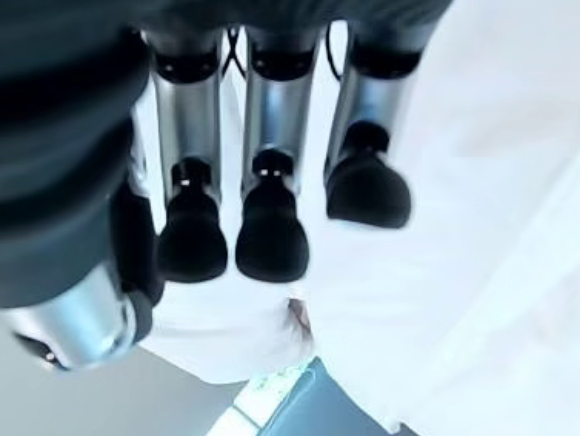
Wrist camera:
Comparing the point at column 273, row 46 and the point at column 263, row 156, the smaller distance from the camera belongs to the point at column 273, row 46.
Relative to the camera, the point at column 359, row 154 sits at a depth of 12.7 centimetres.
Comparing how far the point at column 102, row 325 and the point at column 26, row 241 are from the camera, the farther is the point at column 102, row 325.
The distance separating the point at column 211, row 164 and the point at column 91, row 256 is roughly 5.9 centimetres.
The point at column 91, row 256 has a depth from the camera of 7.7 centimetres.
The point at column 211, row 164 lies at roughly 13.1 centimetres from the camera.
